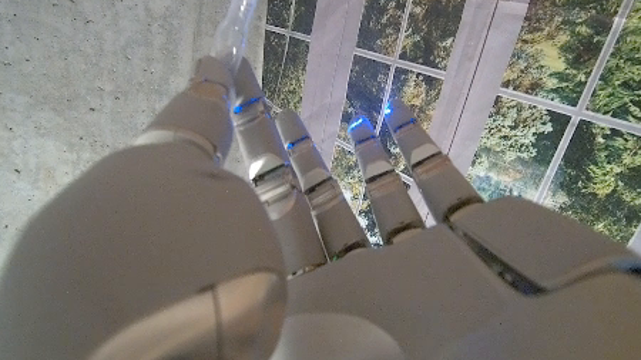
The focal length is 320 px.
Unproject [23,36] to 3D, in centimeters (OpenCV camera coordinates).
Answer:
(-55.4, -24.9, 64.7)

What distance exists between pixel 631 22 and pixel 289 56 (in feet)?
2.287

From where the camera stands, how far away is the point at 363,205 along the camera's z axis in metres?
0.718

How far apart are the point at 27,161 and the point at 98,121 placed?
0.148m

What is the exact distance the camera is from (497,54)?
48.2cm

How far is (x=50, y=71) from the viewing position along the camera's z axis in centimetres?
69.3

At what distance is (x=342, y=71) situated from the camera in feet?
2.393

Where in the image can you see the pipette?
[244,6]

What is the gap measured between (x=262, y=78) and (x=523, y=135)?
0.733 meters

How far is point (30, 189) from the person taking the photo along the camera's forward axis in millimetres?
754

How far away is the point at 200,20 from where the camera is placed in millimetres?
840

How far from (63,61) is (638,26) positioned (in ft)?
3.210

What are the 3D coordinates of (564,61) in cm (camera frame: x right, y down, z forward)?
(34.4, -15.3, 41.9)

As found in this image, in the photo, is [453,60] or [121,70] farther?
[121,70]

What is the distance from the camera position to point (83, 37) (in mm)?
703

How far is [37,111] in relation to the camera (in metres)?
0.705

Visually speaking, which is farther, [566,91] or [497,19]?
[497,19]

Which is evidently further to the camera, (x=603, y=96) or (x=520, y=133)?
(x=520, y=133)
